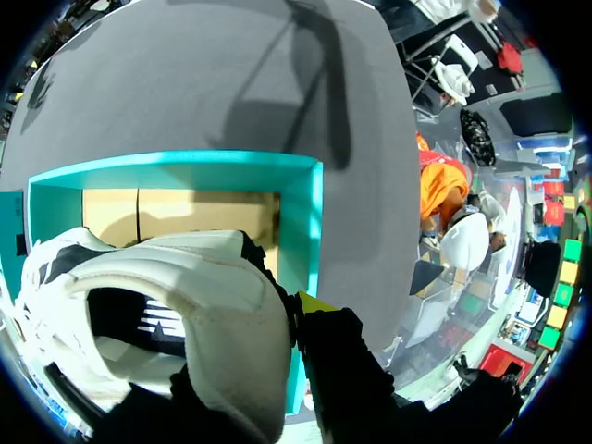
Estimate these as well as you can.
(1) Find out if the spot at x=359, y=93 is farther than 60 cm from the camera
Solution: No
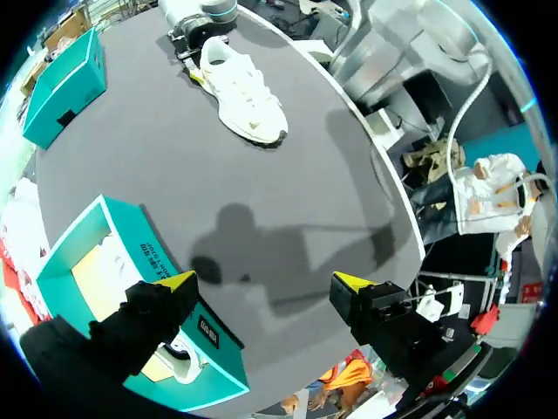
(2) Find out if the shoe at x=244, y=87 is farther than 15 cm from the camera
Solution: Yes
